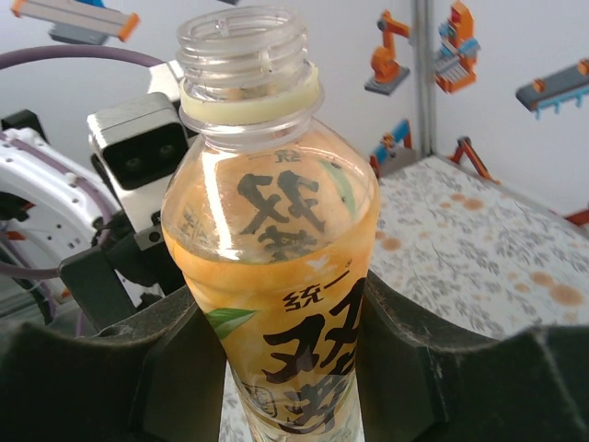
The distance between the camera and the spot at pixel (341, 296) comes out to 89 mm.
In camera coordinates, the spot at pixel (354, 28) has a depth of 786 mm.
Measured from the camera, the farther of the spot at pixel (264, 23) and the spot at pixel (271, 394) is the spot at pixel (271, 394).
